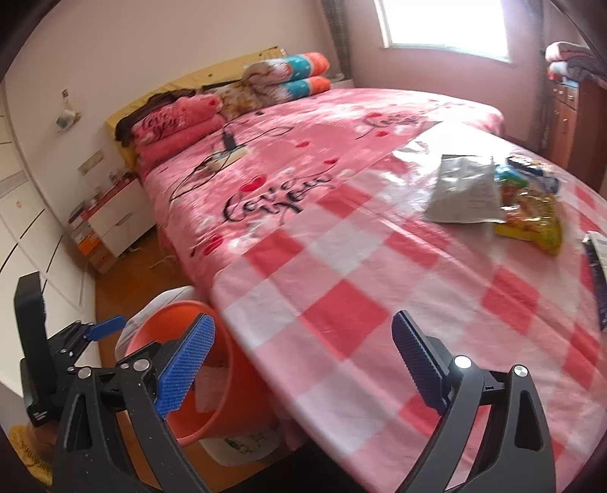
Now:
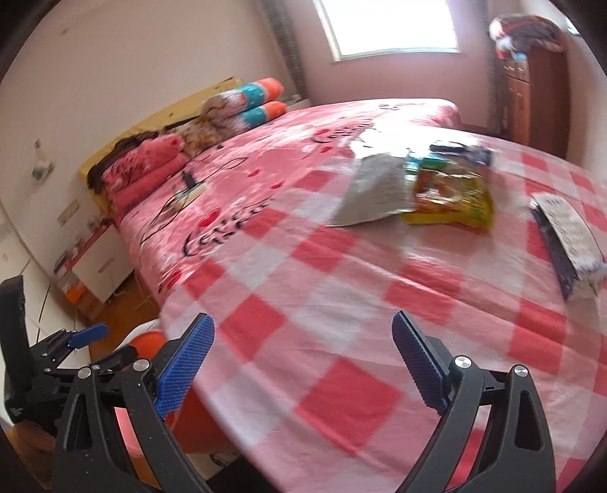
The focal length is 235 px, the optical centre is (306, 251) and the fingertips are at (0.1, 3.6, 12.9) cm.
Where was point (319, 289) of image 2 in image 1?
[420, 285]
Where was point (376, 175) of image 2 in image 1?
[468, 177]
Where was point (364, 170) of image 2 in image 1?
[450, 168]
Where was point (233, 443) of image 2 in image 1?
[325, 451]
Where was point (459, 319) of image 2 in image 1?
[536, 332]
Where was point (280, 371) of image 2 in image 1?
[383, 370]
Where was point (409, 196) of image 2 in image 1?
[499, 207]
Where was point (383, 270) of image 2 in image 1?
[478, 275]
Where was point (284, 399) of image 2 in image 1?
[388, 401]
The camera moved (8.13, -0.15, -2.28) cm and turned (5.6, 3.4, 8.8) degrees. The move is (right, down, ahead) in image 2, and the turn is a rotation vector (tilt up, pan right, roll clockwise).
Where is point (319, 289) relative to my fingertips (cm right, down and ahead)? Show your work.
Match in image 1: (420, 285)
Lens distortion: too large to triangulate
Depth by eye ≈ 20.9 cm
Right of the camera = (x - centre x) * depth / focal length = (319 - 306) * 20.9 / 235 = 1.2 cm
Down from the camera = (y - centre y) * depth / focal length = (289 - 251) * 20.9 / 235 = 3.4 cm
Offset = (right, down, depth) - fingertips = (1.2, 3.4, 20.9) - (0.1, 3.6, 12.9) = (1.1, -0.2, 8.0) cm
Would closing now pinch that exact spot? no
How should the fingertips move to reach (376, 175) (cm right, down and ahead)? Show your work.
Match in image 1: (468, 177)
Lens distortion: too large to triangulate
Depth by eye ≈ 25.7 cm
Right of the camera ≈ 8.3 cm
Down from the camera ≈ -9.0 cm
Offset = (right, down, depth) - fingertips = (8.3, -9.0, 25.7) - (0.1, 3.6, 12.9) = (8.2, -12.6, 12.8) cm
Would closing now pinch that exact spot? no
